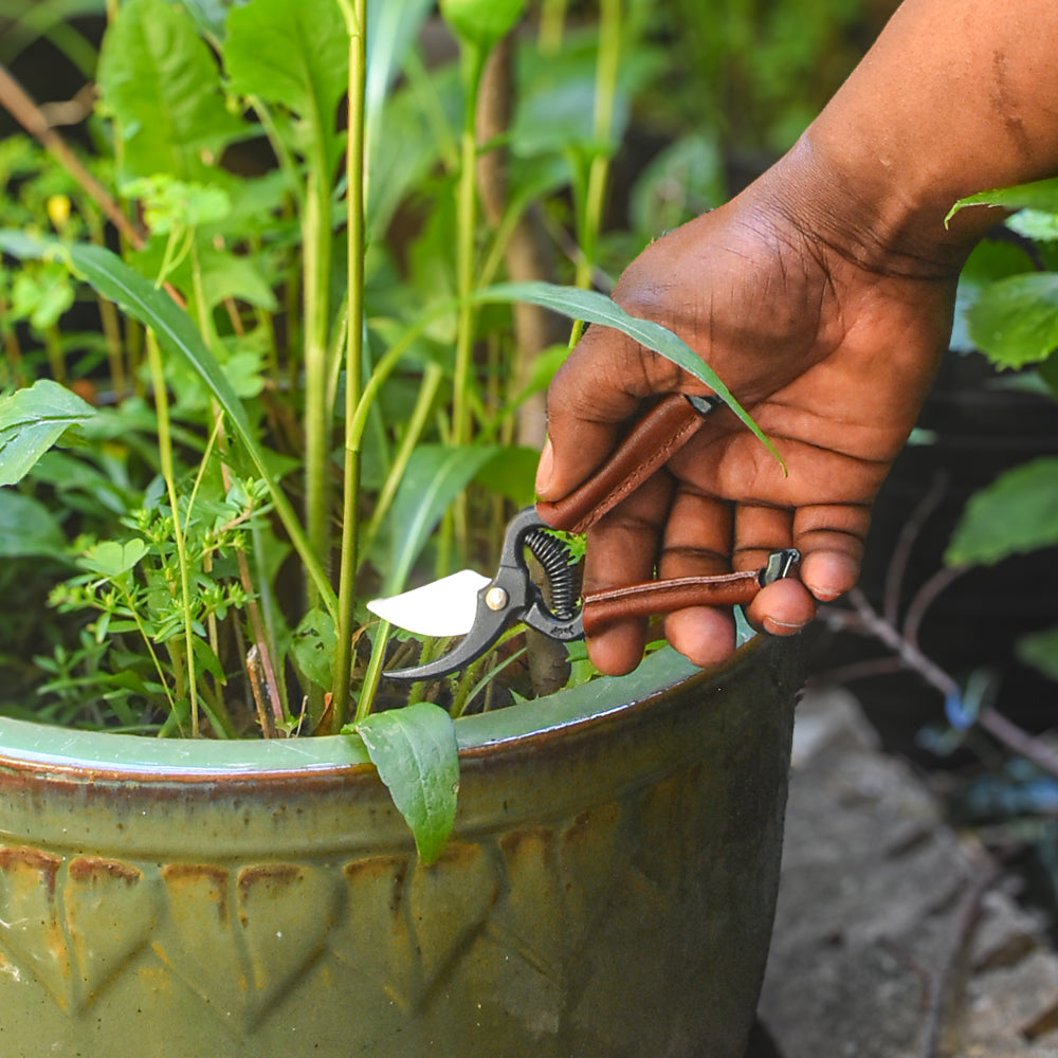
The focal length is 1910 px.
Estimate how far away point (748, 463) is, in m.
0.597
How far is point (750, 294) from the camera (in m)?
0.568
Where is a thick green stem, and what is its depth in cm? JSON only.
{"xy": [317, 364], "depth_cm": 65.2}
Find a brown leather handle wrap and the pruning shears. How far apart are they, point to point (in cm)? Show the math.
Brown leather handle wrap: pixel (668, 597), depth ≈ 53.8 cm
Pruning shears: pixel (558, 606), depth ≈ 55.6 cm
Offset in the image plane ≈ 3.1 cm
Depth offset = 55.6 − 53.8 = 1.8 cm
Total distance = √(offset in the image plane² + depth offset²) = √(3.1² + 1.8²) = 3.6 cm
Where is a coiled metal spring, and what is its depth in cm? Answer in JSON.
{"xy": [555, 571], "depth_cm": 55.4}
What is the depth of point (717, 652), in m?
0.528
